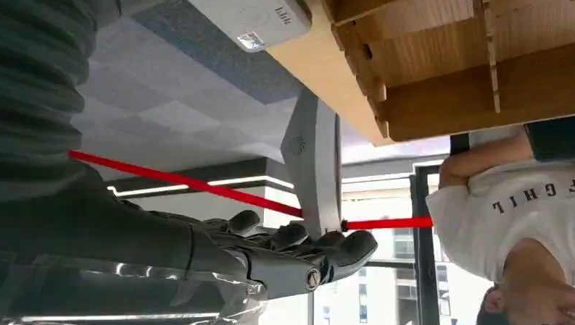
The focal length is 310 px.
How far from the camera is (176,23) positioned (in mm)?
1478

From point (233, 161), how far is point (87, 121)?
1.515 m

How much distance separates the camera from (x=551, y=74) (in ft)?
0.826

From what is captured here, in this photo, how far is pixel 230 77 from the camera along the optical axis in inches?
75.78

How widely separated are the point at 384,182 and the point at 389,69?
3612mm

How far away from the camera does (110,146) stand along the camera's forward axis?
10.707ft

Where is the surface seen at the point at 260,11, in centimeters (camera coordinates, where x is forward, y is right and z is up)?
(29.3, -2.5, 14.2)

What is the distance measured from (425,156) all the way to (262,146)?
1.733 meters

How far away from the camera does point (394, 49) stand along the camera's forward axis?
0.951ft

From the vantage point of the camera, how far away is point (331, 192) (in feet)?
5.057

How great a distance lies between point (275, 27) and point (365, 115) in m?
0.315

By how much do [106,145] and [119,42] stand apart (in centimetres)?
197.6

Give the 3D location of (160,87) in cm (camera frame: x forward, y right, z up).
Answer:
(207.2, -83.6, 49.8)

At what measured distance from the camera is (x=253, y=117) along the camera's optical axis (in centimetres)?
247.4

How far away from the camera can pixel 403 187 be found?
146.61 inches

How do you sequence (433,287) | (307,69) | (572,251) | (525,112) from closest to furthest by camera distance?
1. (525,112)
2. (307,69)
3. (572,251)
4. (433,287)

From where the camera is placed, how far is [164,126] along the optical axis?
270.3 cm

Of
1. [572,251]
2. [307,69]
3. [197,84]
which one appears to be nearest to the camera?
[307,69]

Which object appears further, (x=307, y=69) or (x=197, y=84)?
(x=197, y=84)

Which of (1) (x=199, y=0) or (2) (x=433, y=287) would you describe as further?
(2) (x=433, y=287)

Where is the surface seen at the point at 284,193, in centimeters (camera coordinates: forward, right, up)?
(371.0, -3.3, -36.7)

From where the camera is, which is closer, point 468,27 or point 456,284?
point 468,27

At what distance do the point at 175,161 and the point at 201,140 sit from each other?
0.892 metres
